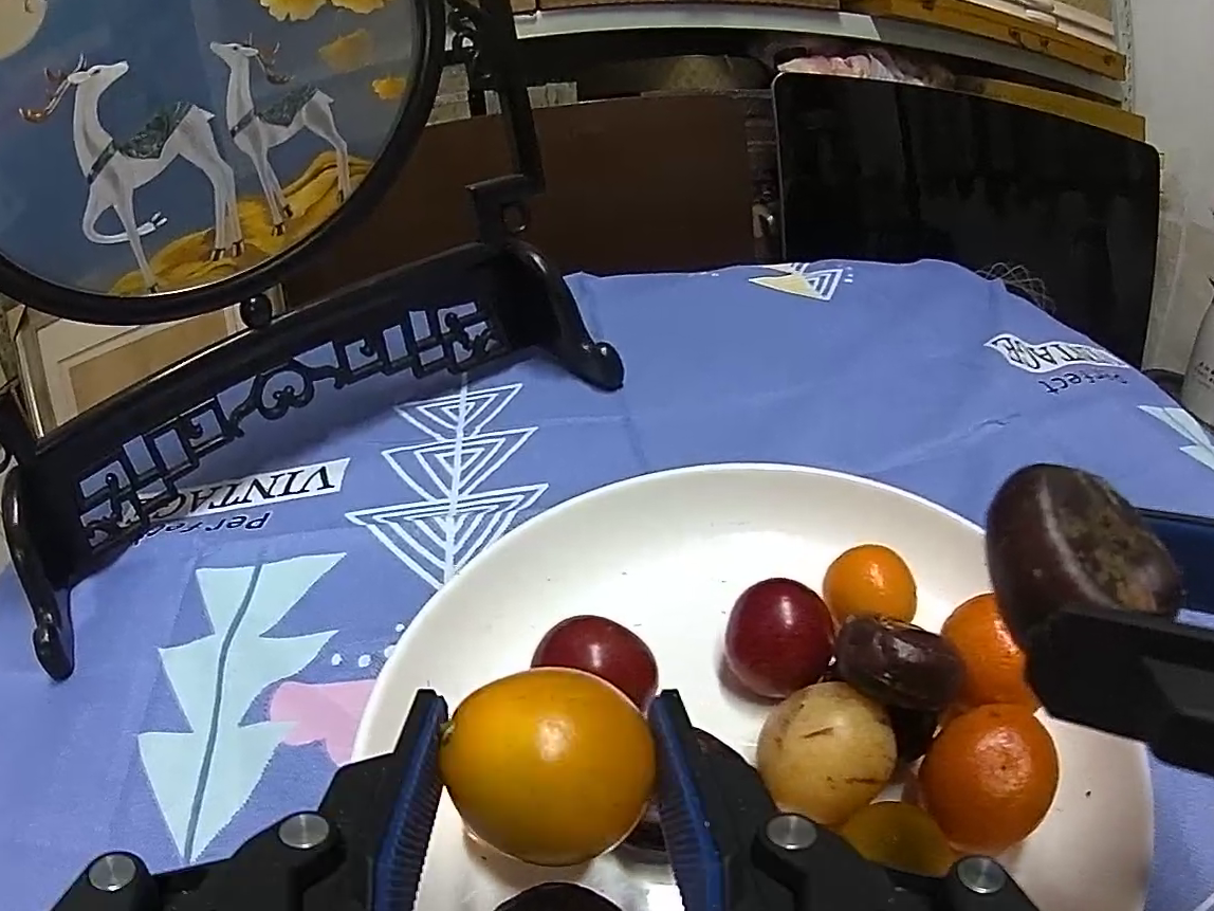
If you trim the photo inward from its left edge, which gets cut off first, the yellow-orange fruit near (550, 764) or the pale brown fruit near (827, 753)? the yellow-orange fruit
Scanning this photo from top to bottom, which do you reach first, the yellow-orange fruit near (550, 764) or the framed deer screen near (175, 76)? the framed deer screen
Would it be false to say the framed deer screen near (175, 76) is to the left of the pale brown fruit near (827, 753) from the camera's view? no
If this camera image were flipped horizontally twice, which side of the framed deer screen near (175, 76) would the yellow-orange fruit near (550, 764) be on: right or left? right
